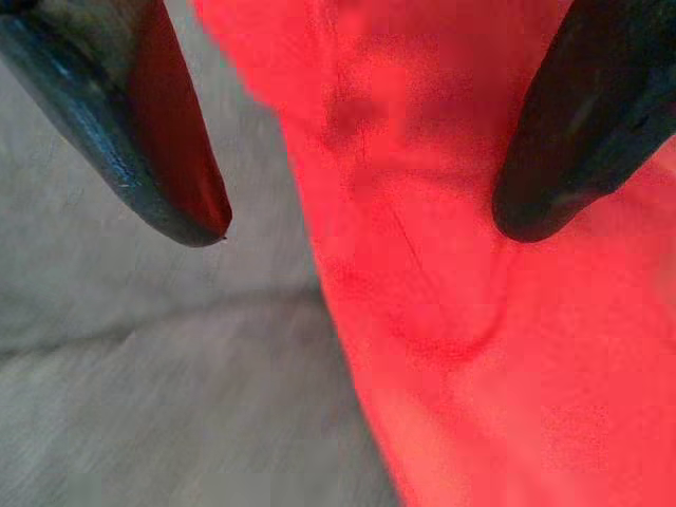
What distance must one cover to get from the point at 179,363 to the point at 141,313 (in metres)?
0.08

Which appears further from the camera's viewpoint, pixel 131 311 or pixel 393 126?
pixel 131 311

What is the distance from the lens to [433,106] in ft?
0.33

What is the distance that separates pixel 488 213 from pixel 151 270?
210 millimetres

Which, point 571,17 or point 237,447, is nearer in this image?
point 571,17

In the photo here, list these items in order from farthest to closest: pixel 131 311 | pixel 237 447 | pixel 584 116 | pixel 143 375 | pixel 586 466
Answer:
pixel 131 311, pixel 143 375, pixel 237 447, pixel 586 466, pixel 584 116

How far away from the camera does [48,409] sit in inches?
7.84

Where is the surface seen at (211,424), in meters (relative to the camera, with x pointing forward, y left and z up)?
(0.168, 0.051, -0.069)

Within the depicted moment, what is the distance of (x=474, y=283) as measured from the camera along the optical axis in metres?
0.11

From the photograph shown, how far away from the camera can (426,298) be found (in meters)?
0.11

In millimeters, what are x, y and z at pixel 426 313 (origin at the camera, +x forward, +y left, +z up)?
(111, -23, -16)

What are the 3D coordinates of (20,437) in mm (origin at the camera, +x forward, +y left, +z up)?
(194, 149, -87)

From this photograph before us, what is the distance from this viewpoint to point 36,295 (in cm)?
27.3

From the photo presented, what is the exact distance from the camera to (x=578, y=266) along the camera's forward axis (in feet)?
0.33

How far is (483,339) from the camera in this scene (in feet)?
0.35

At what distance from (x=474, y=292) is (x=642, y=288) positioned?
38 mm

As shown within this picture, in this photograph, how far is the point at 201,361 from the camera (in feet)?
0.62

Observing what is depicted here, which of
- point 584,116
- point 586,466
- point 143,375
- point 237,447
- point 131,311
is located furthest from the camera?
point 131,311

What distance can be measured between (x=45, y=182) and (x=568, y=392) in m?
0.28

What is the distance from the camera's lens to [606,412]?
0.10 meters

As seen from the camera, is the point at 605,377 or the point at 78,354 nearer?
the point at 605,377

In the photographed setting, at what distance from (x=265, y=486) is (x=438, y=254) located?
108 millimetres
